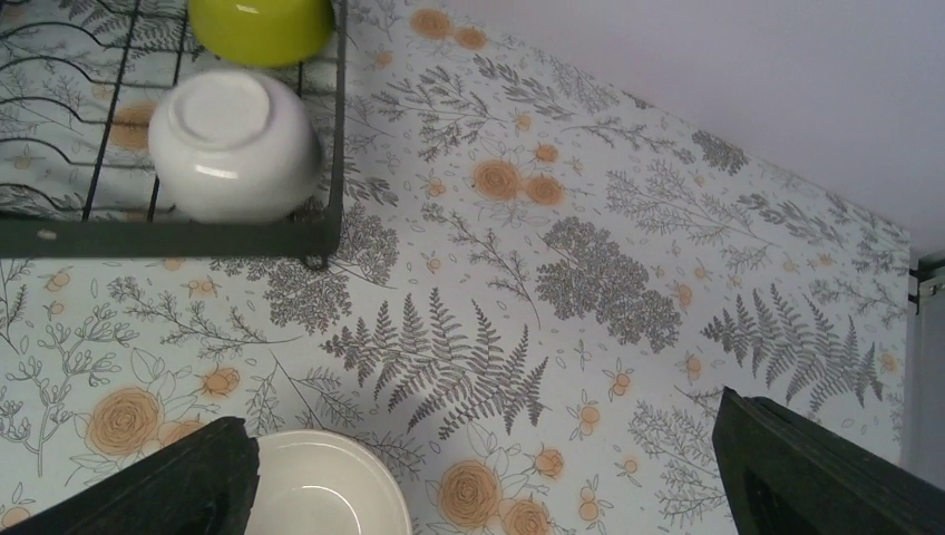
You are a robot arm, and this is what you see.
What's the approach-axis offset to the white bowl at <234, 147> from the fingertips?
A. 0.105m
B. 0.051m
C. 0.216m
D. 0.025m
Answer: C
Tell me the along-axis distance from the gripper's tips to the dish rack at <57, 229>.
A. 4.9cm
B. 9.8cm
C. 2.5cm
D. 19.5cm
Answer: D
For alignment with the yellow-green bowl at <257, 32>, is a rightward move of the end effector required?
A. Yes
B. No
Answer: B
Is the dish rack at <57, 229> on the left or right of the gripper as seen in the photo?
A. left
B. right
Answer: A
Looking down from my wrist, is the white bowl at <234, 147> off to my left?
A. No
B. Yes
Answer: B
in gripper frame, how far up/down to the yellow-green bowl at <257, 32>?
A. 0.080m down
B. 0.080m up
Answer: B
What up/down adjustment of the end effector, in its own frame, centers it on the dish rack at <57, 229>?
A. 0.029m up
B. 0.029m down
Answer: B
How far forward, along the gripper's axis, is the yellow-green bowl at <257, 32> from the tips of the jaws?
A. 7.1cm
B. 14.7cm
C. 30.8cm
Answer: C
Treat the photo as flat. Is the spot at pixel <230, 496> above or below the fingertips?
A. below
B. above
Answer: A
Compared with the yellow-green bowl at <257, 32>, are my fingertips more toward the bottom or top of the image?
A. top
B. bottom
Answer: B
